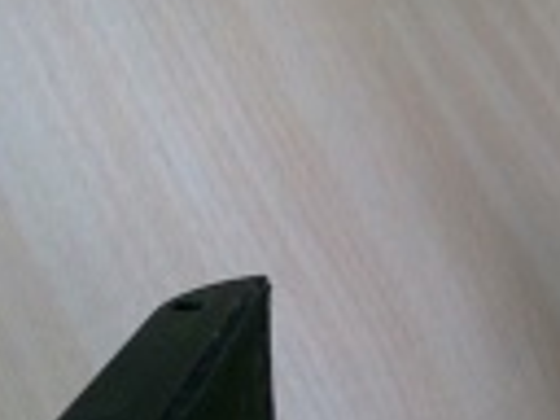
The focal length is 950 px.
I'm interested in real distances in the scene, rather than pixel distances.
[INFO] pixel (282,50) distance from pixel (391,168): 30 mm.
[INFO] estimated depth of pixel (282,50): 182 mm.
[INFO] camera range to pixel (343,308): 175 mm.
[INFO] pixel (391,168) range from camera: 175 mm.
[INFO] pixel (483,111) depth estimate: 171 mm.
[INFO] estimated depth of pixel (312,54): 181 mm.
